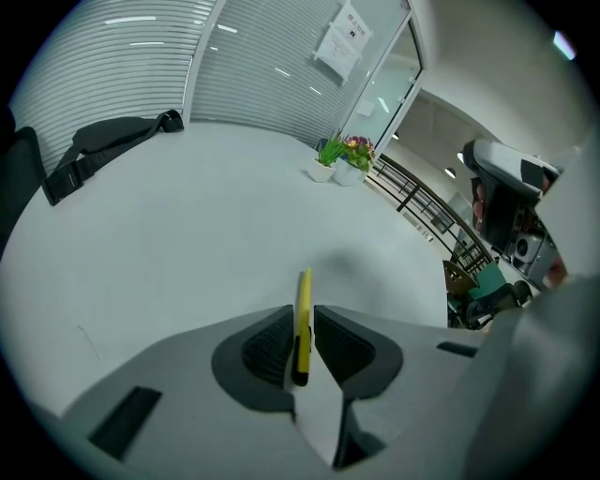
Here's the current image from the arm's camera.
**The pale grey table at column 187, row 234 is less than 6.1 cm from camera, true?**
No.

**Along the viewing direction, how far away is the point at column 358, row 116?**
104.9 cm.

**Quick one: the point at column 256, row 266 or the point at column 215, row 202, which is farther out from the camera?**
The point at column 215, row 202.

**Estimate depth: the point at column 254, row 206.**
18.6 cm.

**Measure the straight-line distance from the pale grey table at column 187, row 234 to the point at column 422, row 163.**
610.1 cm.

